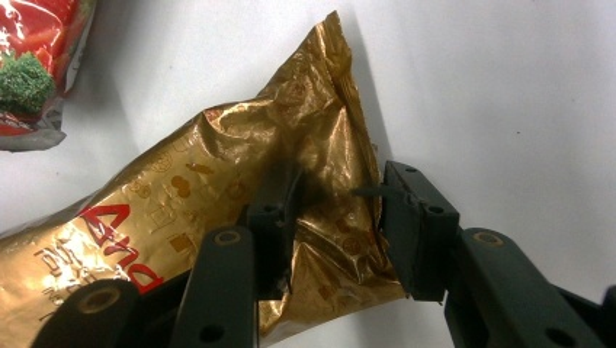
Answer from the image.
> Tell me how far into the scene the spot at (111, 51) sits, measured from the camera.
11.9 cm
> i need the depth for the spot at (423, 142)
10.9 cm
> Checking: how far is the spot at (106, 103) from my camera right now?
12.3 cm
